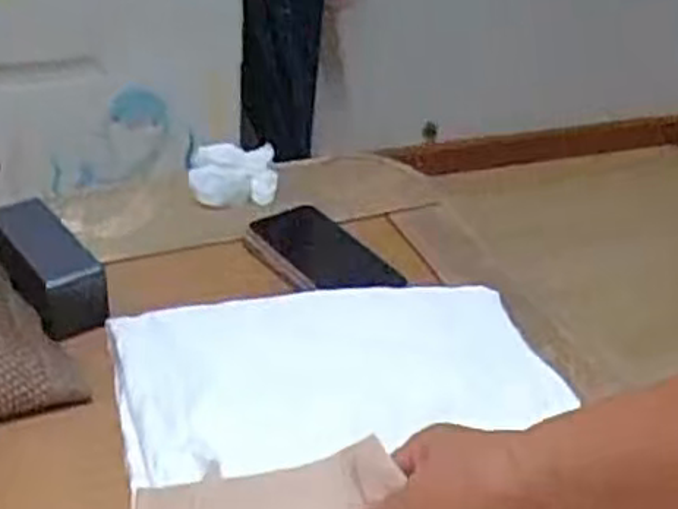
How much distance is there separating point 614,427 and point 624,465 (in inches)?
0.70

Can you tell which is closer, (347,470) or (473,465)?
(473,465)

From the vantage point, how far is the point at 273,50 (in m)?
1.647

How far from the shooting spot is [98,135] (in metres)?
1.307

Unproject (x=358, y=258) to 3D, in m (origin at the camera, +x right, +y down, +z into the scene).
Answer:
(0.016, 0.003, 0.809)

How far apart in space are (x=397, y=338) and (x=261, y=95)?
3.501 ft

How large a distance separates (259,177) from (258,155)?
1.47 inches

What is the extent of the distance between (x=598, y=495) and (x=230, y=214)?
1.680 ft

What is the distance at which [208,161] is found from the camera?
912 millimetres

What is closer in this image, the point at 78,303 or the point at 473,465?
the point at 473,465

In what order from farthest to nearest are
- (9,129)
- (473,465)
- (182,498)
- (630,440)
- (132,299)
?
(9,129), (132,299), (182,498), (473,465), (630,440)

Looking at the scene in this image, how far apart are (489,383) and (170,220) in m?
0.335

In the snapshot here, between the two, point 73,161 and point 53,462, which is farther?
point 73,161

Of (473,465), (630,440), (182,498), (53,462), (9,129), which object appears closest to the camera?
(630,440)

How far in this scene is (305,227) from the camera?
0.814 m

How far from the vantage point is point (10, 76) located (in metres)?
1.236

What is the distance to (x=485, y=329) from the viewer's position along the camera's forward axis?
711 mm

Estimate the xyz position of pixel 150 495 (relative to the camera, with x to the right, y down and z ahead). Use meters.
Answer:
(-0.110, 0.141, 0.549)

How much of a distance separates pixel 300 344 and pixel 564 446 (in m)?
0.287

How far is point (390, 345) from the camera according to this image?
0.699 m

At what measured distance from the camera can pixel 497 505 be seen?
0.474m

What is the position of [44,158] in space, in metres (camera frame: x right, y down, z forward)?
(-0.410, -0.134, 1.323)

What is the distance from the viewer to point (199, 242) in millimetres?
833
